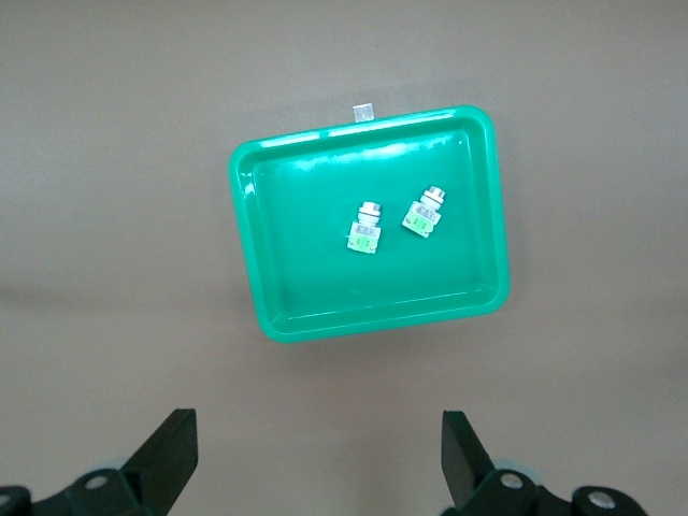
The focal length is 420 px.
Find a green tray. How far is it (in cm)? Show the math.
Location: (302, 185)
Edges: (243, 246), (501, 205)
Size in the image = √((501 - 243)² + (246 - 205)²) = 261 px
Actual size ≈ 32.9 cm
Distance from the camera = focal length × actual size / size in the image = 420 × 32.9 / 261 = 52.9 cm
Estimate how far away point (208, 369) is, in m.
0.59
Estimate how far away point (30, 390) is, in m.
0.60
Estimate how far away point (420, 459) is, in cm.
61.0
